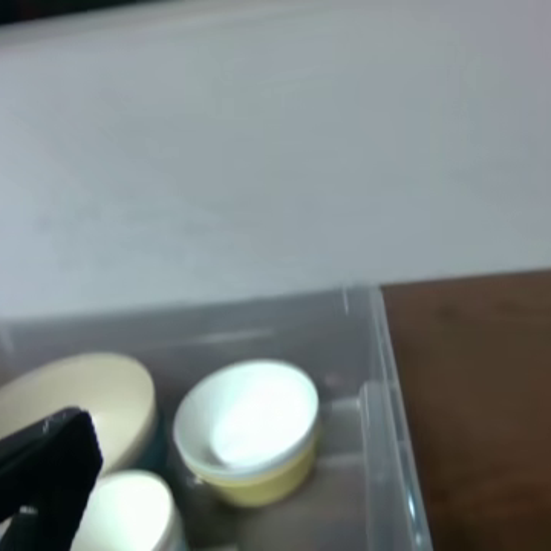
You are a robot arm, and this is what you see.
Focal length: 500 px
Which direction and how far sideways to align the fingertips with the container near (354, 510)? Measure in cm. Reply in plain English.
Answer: My estimate is 2.0cm to the right.
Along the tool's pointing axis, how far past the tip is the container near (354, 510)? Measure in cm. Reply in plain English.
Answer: 20.6cm more.
